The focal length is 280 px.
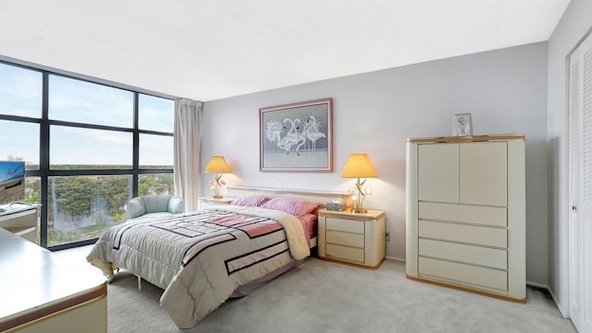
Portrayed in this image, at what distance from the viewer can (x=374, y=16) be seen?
94.6 inches

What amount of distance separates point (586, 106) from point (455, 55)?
1.56 metres

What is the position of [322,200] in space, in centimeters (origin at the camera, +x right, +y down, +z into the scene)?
(38, 48, 394)

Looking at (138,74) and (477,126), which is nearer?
(477,126)

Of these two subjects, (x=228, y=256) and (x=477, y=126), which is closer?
(x=228, y=256)

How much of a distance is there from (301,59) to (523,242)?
2.95 meters

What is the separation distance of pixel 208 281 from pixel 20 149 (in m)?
3.39

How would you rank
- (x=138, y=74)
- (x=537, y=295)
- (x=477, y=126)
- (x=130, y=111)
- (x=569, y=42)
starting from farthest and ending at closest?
(x=130, y=111)
(x=138, y=74)
(x=477, y=126)
(x=537, y=295)
(x=569, y=42)

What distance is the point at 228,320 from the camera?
2217 millimetres

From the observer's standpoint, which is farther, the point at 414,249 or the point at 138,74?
the point at 138,74

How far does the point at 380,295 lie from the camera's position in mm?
2628

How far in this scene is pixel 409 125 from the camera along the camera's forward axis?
11.6ft

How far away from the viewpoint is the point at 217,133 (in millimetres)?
5430

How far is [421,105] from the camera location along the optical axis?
3.46 metres

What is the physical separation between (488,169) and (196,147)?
4788mm

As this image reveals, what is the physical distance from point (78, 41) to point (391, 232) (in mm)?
4194

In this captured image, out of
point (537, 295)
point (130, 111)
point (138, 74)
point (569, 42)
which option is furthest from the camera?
point (130, 111)

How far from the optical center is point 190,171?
17.7ft

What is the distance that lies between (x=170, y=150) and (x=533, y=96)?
5476 millimetres

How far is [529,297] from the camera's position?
261 centimetres

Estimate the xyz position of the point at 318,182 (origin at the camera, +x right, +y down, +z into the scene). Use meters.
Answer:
(0.34, 0.24, 4.25)

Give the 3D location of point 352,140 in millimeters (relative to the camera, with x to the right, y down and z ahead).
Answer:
(803, -372, 3942)

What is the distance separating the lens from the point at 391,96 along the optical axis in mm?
3644
